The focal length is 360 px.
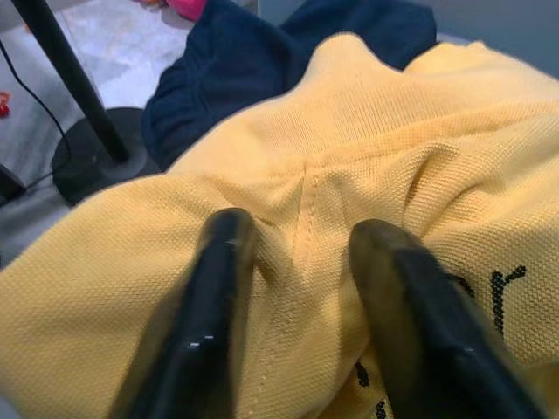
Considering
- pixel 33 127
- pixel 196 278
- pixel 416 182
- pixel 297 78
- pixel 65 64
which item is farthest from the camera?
pixel 33 127

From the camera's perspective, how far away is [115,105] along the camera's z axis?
36.92 inches

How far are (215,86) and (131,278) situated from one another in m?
0.131

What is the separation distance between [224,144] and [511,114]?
10.1 centimetres

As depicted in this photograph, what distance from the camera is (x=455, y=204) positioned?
0.333 feet

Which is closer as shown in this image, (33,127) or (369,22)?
(369,22)

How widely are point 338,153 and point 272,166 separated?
23 millimetres

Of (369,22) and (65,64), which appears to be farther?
(65,64)

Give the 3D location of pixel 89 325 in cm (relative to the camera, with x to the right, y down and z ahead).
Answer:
(-4.4, 2.7, 8.1)

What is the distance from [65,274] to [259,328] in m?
0.049

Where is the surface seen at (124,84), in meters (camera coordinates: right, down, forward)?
(-0.423, -0.343, 0.966)

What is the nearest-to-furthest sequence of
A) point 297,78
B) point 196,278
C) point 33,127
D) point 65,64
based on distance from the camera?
point 196,278 < point 297,78 < point 65,64 < point 33,127

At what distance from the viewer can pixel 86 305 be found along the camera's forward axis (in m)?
0.082

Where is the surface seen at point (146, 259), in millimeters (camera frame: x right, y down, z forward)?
(-34, 13, 92)

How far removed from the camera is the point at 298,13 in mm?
219

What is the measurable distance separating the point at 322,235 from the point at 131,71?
1.051 meters

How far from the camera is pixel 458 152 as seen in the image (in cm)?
10.7

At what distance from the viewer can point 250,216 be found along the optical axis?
97mm

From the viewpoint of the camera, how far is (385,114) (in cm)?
12.6

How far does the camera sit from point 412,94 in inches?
4.99

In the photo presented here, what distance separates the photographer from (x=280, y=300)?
96 millimetres

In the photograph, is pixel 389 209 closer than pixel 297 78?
Yes

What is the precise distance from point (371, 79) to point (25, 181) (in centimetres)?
93.5
